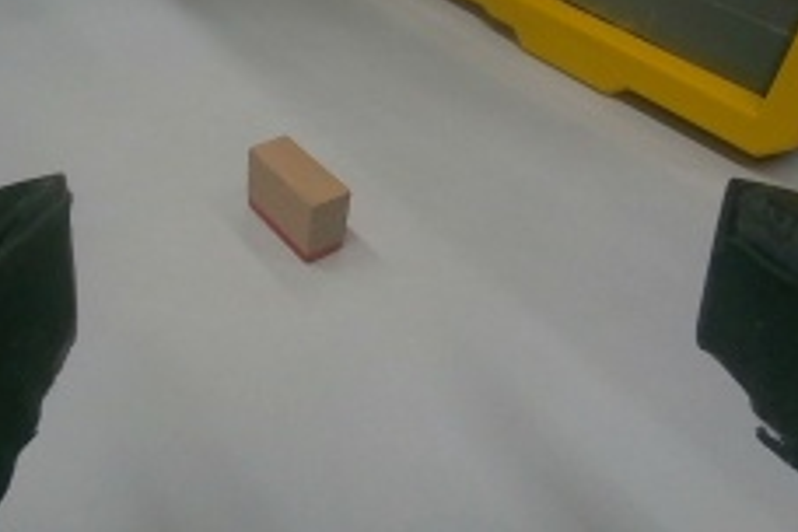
Q: What is the longest dimension of the small wooden block at (299, 194)? Use mm. Use a full sentence.
A: Tip to tip, the small wooden block at (299, 194) measures about 40 mm.
Q: How far is the small wooden block at (299, 194) from me, looking through this camera? Use mm. Use a full sentence.
A: Seen from the camera, the small wooden block at (299, 194) lies at a depth of 228 mm.
